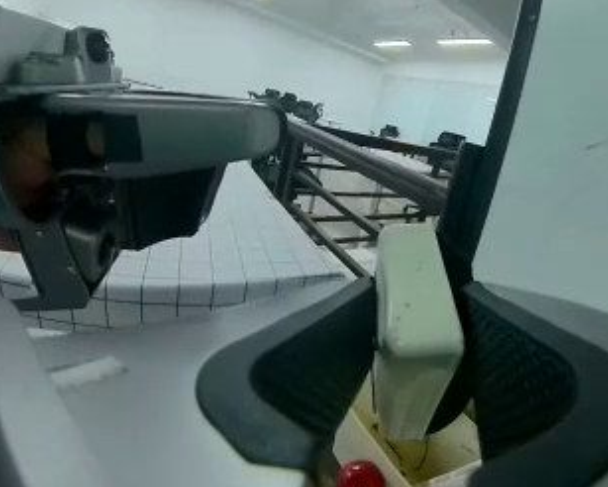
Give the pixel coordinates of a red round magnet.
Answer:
(361, 486)

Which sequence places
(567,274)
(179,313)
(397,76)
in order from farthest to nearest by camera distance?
(397,76) → (179,313) → (567,274)

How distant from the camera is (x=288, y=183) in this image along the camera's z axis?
1606 mm

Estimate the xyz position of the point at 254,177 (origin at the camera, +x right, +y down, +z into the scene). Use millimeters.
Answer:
(-232, -289, 1421)

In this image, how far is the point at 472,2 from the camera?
1428mm

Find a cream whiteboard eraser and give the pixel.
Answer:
(416, 305)

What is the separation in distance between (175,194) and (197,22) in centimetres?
637.5

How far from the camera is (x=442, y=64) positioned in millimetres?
3844

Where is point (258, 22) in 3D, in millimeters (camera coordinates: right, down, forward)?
(-1175, -3933, 4888)

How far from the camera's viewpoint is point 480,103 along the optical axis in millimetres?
3548

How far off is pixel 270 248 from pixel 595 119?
0.80 meters

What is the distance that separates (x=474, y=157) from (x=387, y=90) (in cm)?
528.7

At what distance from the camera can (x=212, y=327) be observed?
71.1 centimetres

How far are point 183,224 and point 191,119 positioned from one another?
0.243ft

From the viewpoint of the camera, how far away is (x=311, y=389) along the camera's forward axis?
91 millimetres

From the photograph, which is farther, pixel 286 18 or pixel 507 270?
pixel 286 18

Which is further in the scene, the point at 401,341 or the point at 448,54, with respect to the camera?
the point at 448,54

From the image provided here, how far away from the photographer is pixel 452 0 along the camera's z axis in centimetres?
145.4

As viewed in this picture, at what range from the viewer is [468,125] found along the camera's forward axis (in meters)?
3.79
